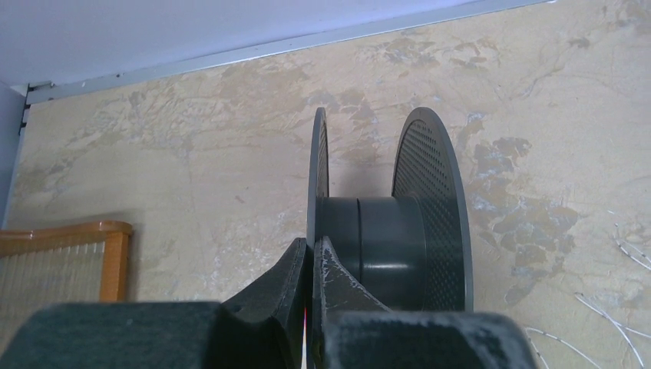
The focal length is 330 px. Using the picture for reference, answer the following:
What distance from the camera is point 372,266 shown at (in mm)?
176

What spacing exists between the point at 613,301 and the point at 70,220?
56.5 cm

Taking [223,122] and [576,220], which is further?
[223,122]

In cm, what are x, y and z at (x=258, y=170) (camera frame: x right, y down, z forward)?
(-8.1, -2.0, 37.2)

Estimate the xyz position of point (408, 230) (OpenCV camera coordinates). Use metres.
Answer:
(0.043, 0.023, 0.182)

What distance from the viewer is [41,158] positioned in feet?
1.345

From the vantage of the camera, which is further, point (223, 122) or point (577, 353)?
point (223, 122)

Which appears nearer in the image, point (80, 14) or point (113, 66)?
point (80, 14)

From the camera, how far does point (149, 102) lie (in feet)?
1.380

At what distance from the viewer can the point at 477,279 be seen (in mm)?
310

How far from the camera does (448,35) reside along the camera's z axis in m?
0.406

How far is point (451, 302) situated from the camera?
142 mm

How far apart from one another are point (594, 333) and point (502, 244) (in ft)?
0.335

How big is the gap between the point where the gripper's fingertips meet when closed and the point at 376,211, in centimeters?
5.8

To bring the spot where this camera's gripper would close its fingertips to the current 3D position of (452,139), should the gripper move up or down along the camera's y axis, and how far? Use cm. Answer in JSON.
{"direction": "up", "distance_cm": 7.8}

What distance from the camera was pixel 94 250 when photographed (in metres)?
0.359

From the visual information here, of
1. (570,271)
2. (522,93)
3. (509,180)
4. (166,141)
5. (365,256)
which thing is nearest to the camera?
(365,256)

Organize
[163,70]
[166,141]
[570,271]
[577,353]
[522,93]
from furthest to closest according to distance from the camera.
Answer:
[163,70] > [166,141] > [522,93] > [570,271] > [577,353]

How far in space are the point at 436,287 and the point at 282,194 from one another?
0.230 m

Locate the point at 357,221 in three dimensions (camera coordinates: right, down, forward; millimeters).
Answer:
(15, 19, 189)

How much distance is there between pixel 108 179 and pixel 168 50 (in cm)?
19.0

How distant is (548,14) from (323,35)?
0.279 m

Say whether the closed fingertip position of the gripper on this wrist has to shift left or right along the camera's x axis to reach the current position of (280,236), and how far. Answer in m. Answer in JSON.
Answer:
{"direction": "left", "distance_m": 0.044}

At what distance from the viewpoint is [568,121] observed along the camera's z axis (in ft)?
1.156

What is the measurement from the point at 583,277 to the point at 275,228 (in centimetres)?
29.9

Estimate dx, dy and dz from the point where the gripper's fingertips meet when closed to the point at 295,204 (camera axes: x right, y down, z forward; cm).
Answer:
(-2.9, -0.7, 20.6)

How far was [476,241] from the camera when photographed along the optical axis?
1.057 ft
